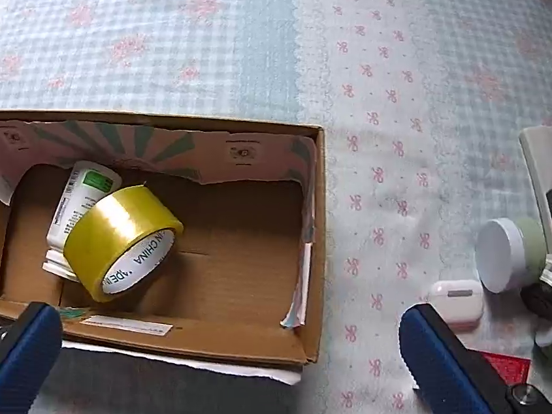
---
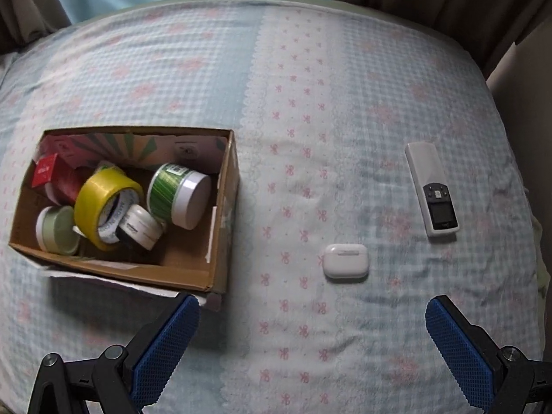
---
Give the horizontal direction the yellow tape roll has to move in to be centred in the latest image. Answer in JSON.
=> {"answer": "right"}
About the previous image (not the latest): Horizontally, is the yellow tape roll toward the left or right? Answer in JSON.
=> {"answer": "left"}
